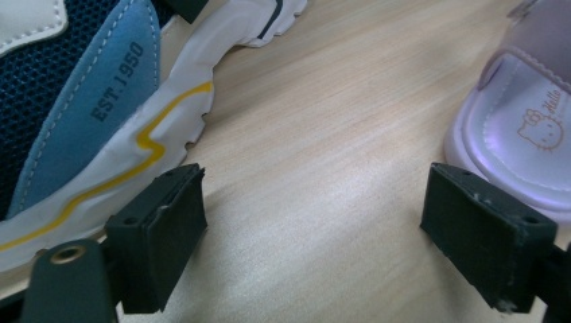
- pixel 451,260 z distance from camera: 0.078 m
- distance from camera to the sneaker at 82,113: 0.079 m
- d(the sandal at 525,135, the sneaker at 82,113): 0.143 m
